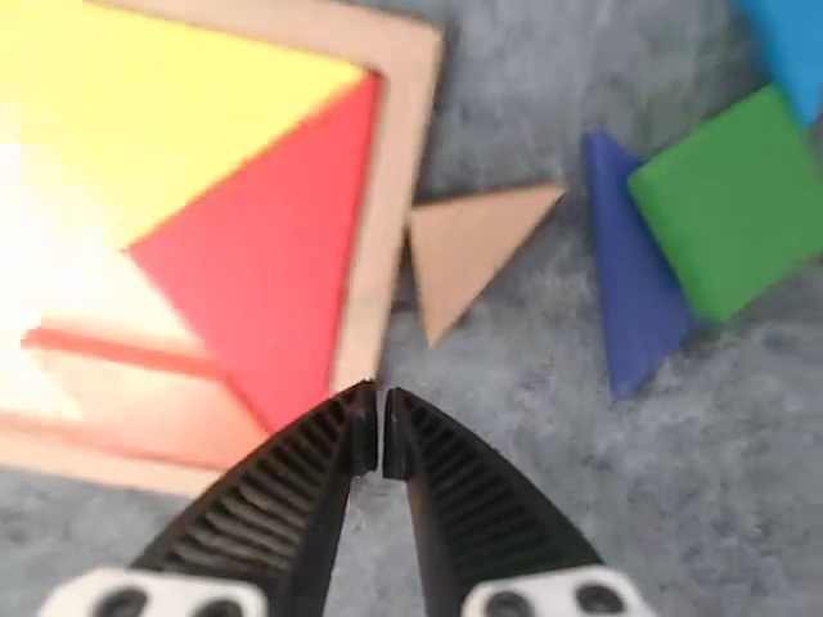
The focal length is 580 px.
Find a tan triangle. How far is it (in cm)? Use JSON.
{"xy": [466, 246], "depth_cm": 13.3}
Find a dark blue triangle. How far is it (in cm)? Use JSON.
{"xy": [630, 302], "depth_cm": 13.5}
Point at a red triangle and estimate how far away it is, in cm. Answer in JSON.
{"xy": [277, 284], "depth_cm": 13.5}
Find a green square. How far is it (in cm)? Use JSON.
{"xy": [732, 198], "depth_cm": 11.9}
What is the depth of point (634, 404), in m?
0.152
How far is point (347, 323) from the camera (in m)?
0.139
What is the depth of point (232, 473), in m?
0.096
